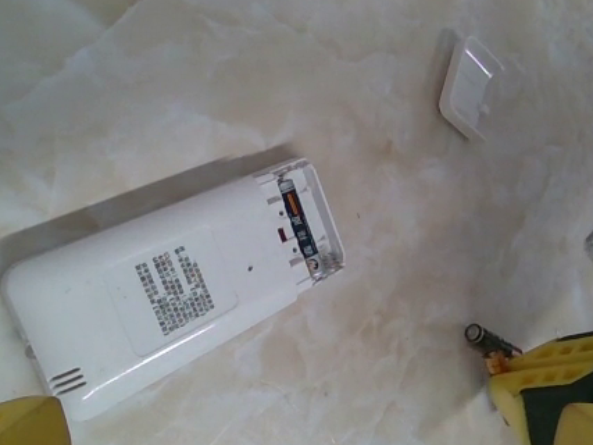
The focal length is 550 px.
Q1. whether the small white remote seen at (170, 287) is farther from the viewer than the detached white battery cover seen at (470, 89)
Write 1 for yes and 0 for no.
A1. 0

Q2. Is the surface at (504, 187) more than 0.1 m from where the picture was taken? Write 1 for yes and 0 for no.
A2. 1

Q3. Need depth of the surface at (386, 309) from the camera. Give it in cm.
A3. 26.5 cm

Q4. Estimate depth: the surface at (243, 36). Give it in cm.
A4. 23.6 cm

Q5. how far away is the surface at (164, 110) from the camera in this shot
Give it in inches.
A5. 8.3 in

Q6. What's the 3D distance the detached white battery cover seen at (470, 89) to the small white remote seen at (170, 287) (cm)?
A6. 22.4 cm

